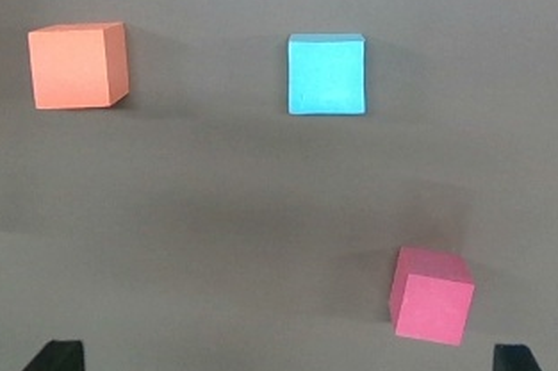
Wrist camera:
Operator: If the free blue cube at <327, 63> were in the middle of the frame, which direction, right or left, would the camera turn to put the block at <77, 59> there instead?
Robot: Left
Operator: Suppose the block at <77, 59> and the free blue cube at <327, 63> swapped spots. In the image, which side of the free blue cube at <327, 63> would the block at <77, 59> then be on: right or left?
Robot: Right
